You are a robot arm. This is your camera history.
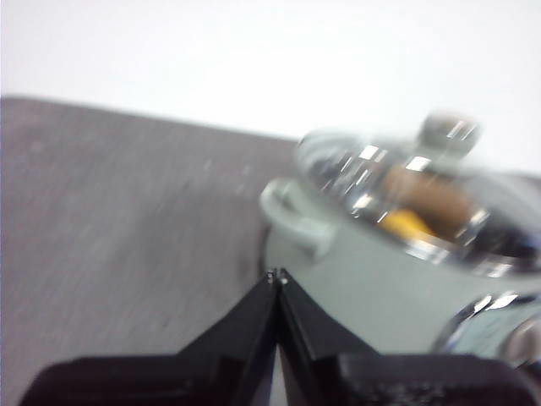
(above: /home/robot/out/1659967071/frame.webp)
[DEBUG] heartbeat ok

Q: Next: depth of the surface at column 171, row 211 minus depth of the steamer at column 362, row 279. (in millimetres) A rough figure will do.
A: ~216 millimetres
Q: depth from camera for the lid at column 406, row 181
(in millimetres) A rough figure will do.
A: ~417 millimetres
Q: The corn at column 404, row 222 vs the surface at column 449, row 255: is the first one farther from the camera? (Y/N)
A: Y
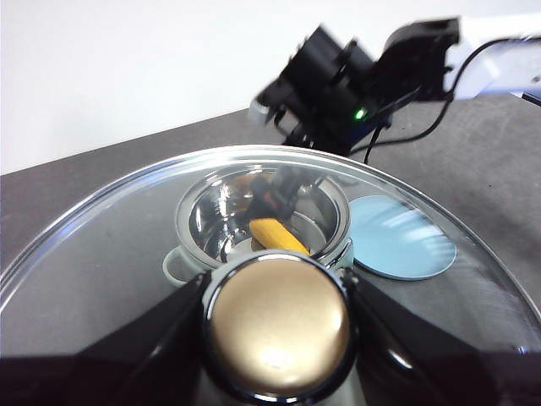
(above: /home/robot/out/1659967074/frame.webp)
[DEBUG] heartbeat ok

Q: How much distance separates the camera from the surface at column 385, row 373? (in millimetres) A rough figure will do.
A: ~91 millimetres
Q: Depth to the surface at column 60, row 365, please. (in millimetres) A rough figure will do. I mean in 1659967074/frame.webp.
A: ~56 millimetres
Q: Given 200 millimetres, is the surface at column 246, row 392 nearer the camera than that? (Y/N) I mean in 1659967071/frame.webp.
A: Y
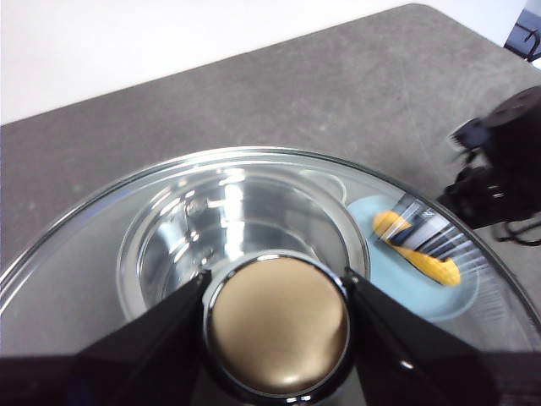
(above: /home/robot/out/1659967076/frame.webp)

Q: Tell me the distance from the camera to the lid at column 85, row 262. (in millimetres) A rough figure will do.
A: ~196 millimetres
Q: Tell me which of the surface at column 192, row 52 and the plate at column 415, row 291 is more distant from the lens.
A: the surface at column 192, row 52
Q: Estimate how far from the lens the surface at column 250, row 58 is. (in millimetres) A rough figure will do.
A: ~831 millimetres
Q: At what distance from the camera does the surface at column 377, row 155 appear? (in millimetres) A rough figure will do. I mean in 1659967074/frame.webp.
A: ~831 millimetres
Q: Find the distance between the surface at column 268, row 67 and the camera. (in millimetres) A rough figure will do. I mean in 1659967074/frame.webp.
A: ~974 millimetres
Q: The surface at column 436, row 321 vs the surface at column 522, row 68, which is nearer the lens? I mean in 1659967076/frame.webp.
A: the surface at column 436, row 321
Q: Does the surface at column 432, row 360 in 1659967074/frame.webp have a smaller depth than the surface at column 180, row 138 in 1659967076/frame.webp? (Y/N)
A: Y
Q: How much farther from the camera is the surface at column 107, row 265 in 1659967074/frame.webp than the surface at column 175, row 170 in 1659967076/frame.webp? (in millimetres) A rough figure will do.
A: 410 millimetres
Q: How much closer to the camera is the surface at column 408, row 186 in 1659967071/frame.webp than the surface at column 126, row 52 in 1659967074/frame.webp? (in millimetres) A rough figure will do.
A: 368 millimetres
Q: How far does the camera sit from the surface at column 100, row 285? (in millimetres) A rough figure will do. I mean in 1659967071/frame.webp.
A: ~346 millimetres
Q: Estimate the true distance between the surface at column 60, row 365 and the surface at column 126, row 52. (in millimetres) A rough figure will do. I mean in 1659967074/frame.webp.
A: ~846 millimetres
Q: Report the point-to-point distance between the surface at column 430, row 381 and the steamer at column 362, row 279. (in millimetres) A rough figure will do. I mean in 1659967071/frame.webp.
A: ~219 millimetres
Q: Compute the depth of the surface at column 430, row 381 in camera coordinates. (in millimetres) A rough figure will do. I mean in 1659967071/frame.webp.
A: ~53 millimetres
